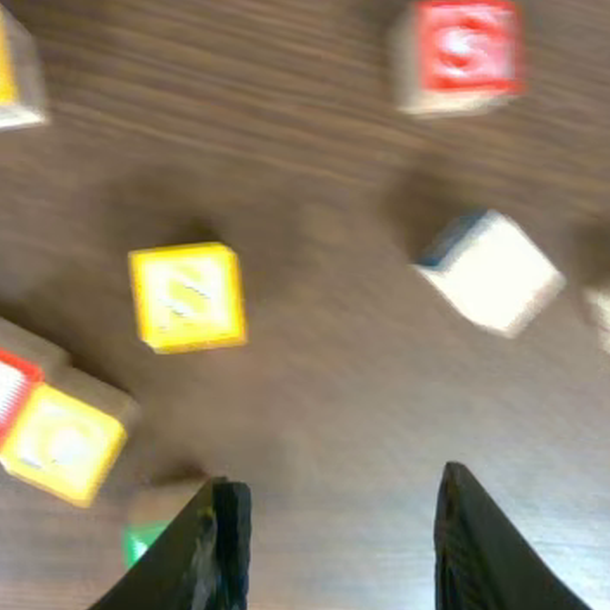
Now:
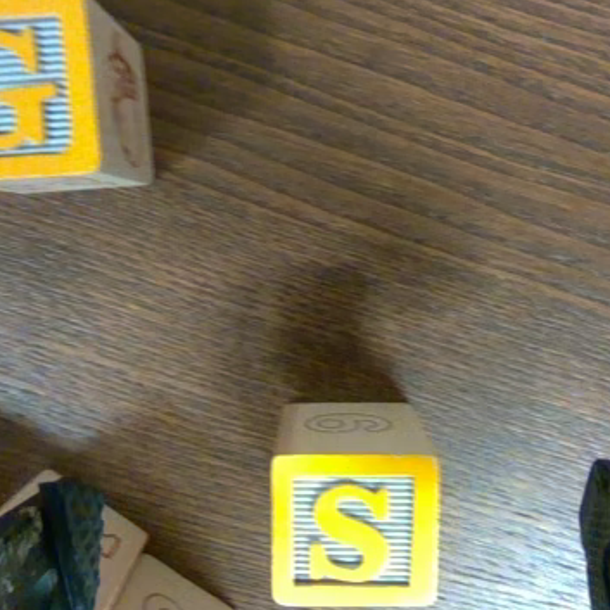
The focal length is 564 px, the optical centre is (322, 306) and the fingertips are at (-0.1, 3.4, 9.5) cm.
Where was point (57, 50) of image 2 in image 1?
out of view
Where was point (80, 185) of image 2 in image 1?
out of view
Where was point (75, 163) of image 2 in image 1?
out of view
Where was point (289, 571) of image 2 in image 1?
[153, 325]
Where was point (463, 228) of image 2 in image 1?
[244, 134]
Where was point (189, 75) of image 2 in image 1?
[63, 52]
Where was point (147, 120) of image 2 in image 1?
[40, 77]
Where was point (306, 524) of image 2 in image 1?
[157, 296]
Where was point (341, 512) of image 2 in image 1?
[177, 284]
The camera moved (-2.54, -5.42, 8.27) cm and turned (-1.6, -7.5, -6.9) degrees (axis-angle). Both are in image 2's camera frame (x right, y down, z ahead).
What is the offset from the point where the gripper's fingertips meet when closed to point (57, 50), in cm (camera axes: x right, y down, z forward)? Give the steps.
In image 1: out of view, so can't triangulate
Estimated depth ~ 9.2 cm
Right of the camera = (x - centre x) * depth / focal length = (57 - 322) * 9.2 / 564 = -4.3 cm
Down from the camera = (y - centre y) * depth / focal length = (50 - 306) * 9.2 / 564 = -4.2 cm
From the fingertips = (right, down, depth) - fingertips = (-4.3, -4.2, 9.2) - (-0.1, 3.4, 9.5) = (-4.2, -7.6, -0.3) cm
Between the fingers? no
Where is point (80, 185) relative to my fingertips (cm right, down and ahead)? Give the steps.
In image 1: out of view, so can't triangulate
Estimated depth ~ 11.7 cm
Right of the camera = (x - centre x) * depth / focal length = (80 - 322) * 11.7 / 564 = -5.0 cm
Down from the camera = (y - centre y) * depth / focal length = (185 - 306) * 11.7 / 564 = -2.5 cm
From the fingertips = (right, down, depth) - fingertips = (-5.0, -2.5, 11.7) - (-0.1, 3.4, 9.5) = (-4.9, -5.9, 2.2) cm
Between the fingers? no
